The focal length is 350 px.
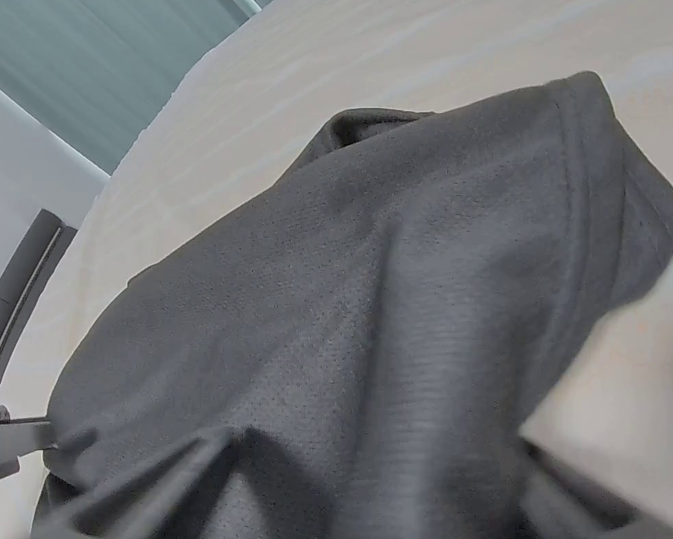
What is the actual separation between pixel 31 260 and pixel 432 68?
2.324 m

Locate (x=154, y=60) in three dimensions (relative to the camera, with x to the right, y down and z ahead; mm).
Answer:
(-925, -1038, 1499)

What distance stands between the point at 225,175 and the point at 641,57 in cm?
29.0

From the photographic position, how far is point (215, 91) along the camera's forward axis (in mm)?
562

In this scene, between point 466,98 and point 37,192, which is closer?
point 466,98

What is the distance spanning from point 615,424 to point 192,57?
194.6 cm

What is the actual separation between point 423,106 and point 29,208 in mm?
2475

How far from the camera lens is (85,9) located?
4.025ft

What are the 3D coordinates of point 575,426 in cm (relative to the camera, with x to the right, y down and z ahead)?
(5.7, 3.8, 7.2)

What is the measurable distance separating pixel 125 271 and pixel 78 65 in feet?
6.461

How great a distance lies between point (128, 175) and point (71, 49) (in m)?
1.517

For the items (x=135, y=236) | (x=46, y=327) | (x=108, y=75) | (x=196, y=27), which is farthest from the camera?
(x=108, y=75)

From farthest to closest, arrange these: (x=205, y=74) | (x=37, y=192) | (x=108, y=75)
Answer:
(x=37, y=192), (x=108, y=75), (x=205, y=74)

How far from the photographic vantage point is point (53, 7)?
3.886ft

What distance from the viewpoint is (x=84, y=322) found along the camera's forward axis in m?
0.342

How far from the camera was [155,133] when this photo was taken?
2.527 feet

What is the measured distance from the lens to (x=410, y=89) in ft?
0.618

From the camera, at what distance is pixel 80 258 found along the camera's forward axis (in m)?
0.546

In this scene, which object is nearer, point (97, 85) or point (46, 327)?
point (46, 327)

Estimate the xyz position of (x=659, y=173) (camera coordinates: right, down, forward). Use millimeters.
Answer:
(116, -33, 97)

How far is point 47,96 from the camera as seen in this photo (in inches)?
63.15

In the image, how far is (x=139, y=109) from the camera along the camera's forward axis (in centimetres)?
175.5

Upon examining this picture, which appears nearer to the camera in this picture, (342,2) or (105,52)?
(342,2)
